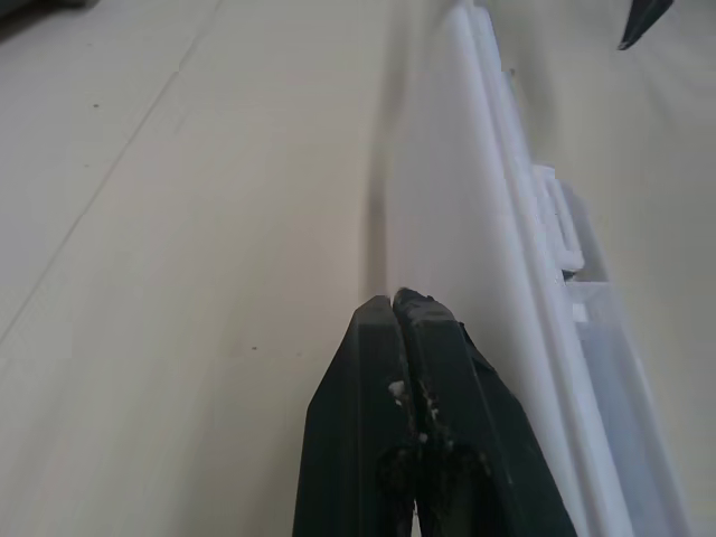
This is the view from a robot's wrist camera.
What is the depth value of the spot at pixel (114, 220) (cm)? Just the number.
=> 21.9
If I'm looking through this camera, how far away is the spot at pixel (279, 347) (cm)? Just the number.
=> 18.3
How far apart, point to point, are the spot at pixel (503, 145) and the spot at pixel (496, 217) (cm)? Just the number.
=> 2.1
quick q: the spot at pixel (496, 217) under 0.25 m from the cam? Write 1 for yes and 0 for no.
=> 1
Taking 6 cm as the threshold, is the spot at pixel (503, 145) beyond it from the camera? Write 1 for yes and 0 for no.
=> 1
